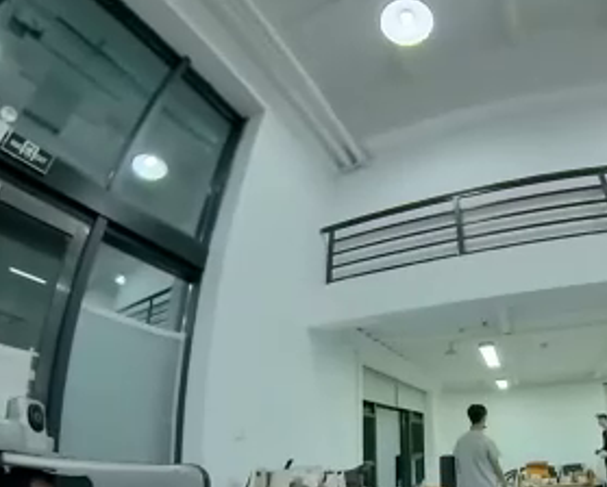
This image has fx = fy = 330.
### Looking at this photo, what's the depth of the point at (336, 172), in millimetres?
4924 millimetres.

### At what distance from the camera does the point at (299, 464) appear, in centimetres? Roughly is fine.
274 centimetres.

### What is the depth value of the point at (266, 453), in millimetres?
2511 millimetres.

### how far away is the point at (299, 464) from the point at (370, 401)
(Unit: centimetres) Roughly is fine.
234 centimetres.

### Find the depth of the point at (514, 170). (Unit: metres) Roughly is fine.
3.23 metres.

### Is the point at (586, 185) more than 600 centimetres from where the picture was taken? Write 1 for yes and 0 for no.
0

